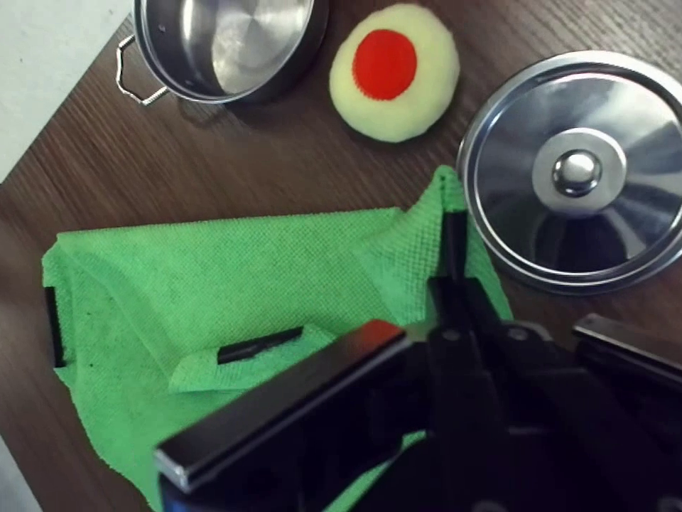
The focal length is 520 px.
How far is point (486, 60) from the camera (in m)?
0.228
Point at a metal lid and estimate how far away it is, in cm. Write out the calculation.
Position in the image: (578, 171)
Opposite edges: (536, 63), (644, 278)
Size in the image = sqrt((644 - 536)^2 + (278 - 63)^2) = 241 px
Actual size: about 9.7 cm
Depth = focal length * actual size / size in the image = 520 * 9.7 / 241 = 20.9 cm
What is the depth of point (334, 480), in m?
0.103
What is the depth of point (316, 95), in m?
0.259
